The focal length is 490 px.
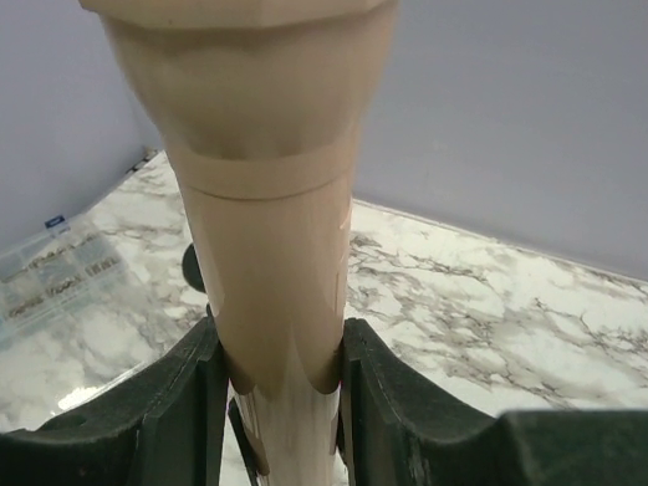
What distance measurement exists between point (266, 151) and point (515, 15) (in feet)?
1.734

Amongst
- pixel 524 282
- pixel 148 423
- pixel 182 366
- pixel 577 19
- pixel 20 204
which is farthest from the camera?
pixel 20 204

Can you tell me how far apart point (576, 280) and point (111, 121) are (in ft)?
2.423

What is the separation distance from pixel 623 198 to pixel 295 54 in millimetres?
625

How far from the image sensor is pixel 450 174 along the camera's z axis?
660 mm

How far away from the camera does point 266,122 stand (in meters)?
0.069

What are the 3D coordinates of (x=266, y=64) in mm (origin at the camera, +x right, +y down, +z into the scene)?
(-7, -22, 62)

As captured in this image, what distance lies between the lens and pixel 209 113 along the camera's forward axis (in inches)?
2.65

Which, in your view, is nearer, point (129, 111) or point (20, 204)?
point (20, 204)

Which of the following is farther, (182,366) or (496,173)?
(496,173)

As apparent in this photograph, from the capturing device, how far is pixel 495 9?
0.514m

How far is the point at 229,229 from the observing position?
8.5cm

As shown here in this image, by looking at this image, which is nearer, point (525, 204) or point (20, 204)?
point (525, 204)

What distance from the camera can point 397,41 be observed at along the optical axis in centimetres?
58.1

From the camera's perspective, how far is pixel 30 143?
67.5cm

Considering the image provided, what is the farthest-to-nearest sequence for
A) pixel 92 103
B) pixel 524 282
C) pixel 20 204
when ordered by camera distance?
pixel 92 103
pixel 20 204
pixel 524 282

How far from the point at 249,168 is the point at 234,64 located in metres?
0.018

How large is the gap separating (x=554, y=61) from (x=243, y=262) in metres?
0.536

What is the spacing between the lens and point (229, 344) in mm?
114

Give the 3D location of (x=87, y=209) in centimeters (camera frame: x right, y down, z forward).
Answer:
(-37.2, -5.3, 75.5)

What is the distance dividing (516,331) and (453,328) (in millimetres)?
72

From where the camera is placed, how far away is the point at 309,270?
9.5cm

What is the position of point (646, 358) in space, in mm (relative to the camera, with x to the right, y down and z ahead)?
(354, 127, 539)
